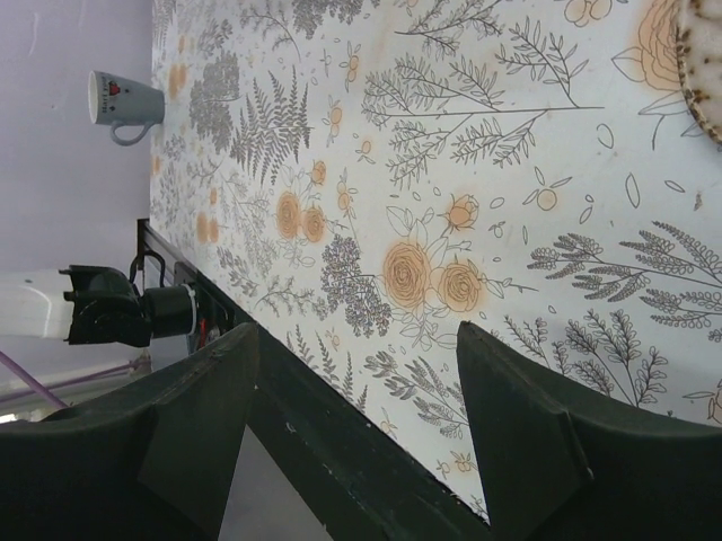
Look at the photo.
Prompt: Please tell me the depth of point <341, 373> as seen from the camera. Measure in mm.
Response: 328

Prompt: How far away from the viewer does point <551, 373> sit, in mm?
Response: 98

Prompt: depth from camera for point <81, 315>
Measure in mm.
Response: 449

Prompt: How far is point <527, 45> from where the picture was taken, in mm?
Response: 196

